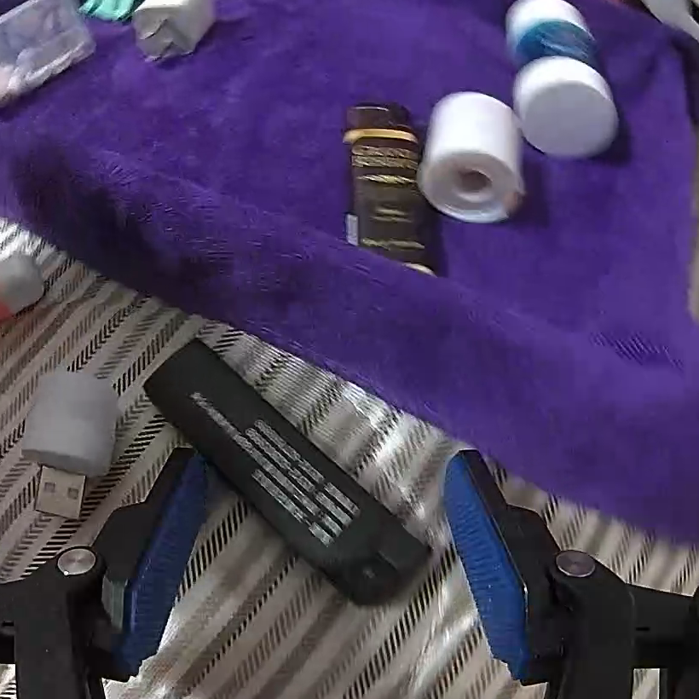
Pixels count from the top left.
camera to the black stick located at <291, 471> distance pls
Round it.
Estimated at 11cm.

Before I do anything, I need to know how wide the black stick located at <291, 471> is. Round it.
Best guess: 2cm.

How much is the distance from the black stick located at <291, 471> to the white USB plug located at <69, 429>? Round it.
Estimated: 5cm.

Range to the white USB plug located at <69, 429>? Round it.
11cm, roughly.

